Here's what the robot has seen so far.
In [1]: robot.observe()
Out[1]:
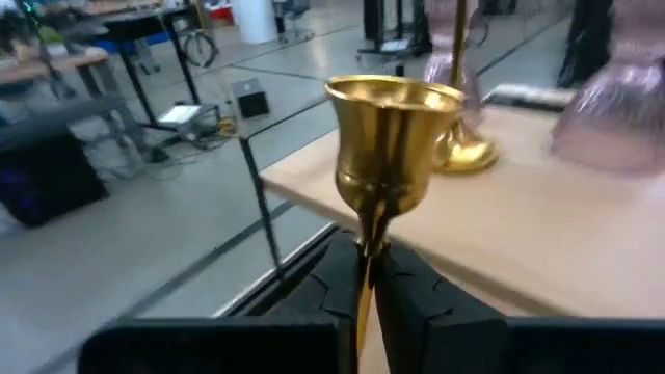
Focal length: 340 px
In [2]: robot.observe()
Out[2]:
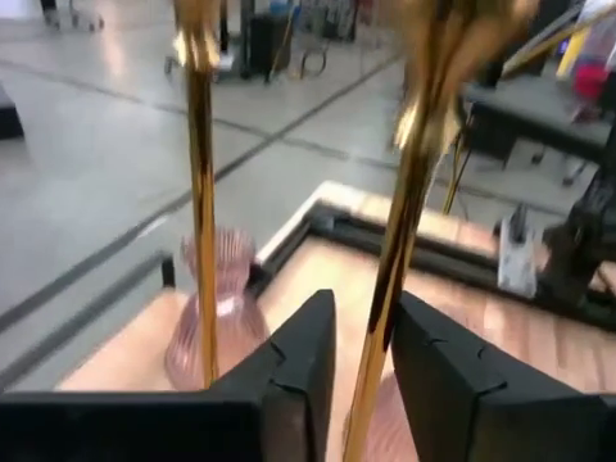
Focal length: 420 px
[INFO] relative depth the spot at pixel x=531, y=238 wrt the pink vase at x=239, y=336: 0.39 m.
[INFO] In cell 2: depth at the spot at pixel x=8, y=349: 1.42 m.
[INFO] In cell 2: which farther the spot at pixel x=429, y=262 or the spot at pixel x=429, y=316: The spot at pixel x=429, y=262.
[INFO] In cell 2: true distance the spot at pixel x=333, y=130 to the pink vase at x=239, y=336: 3.18 m.
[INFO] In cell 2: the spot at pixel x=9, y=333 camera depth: 1.47 m.
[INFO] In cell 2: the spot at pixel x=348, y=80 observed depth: 4.47 m.
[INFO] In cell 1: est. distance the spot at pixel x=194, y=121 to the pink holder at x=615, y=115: 3.08 m.
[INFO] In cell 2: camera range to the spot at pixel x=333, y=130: 3.30 m.
